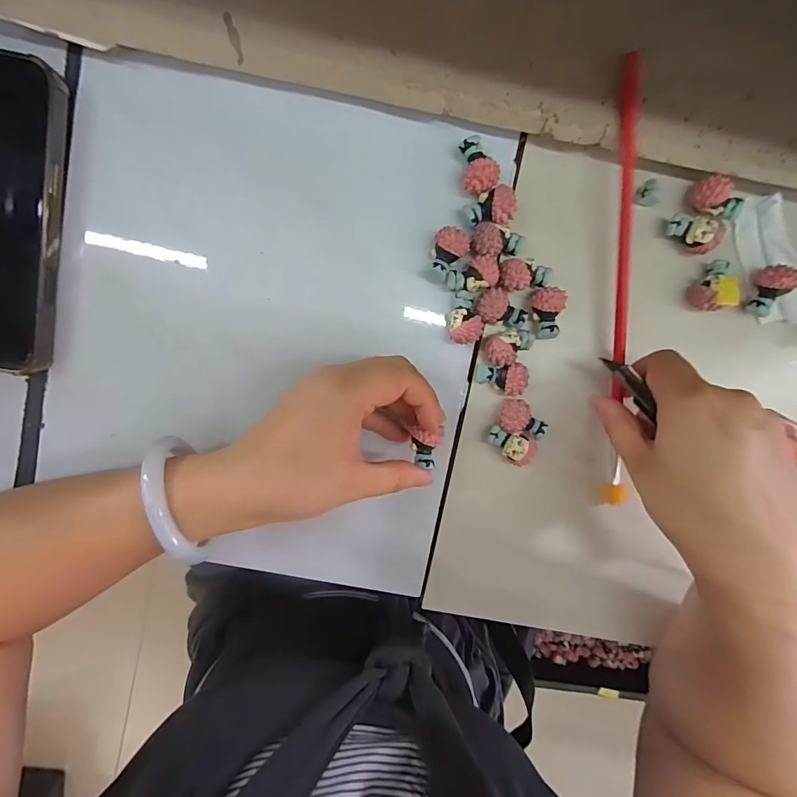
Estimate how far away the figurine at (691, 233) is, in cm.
23.3
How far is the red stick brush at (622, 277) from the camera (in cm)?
23.0
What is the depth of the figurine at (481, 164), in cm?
22.3
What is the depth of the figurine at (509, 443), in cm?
24.4
